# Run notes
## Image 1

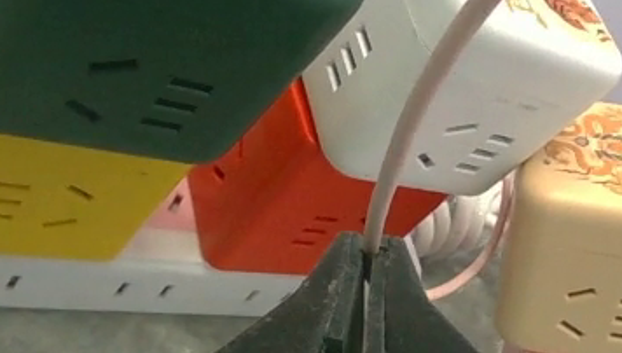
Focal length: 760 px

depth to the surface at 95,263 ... 0.21 meters
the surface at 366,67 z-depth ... 0.17 meters
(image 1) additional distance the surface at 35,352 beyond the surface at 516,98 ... 0.05 meters
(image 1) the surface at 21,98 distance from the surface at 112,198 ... 0.05 meters
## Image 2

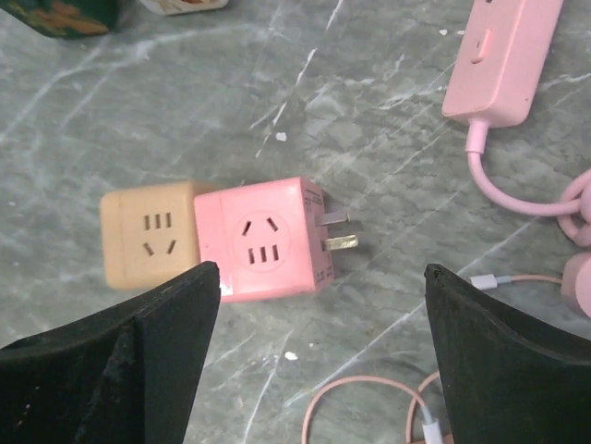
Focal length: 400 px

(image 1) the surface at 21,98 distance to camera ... 0.13 meters
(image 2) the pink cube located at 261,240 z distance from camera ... 0.20 meters
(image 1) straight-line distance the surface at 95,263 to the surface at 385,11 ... 0.10 meters
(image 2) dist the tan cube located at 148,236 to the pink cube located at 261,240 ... 0.06 meters
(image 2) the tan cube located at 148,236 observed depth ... 0.22 meters
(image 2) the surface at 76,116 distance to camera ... 0.30 meters
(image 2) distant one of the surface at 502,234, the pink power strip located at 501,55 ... The surface at 502,234
